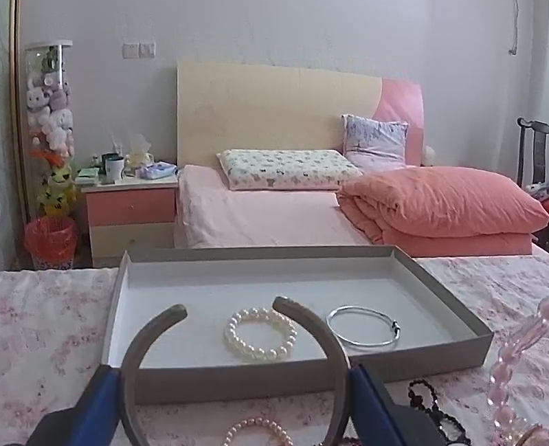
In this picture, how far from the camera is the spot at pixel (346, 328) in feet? 1.3 ft
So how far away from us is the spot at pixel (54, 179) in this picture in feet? 6.3 ft
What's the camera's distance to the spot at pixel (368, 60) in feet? 7.9 ft
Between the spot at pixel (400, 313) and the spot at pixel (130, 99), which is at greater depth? the spot at pixel (130, 99)
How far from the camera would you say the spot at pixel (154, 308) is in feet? 1.3 ft
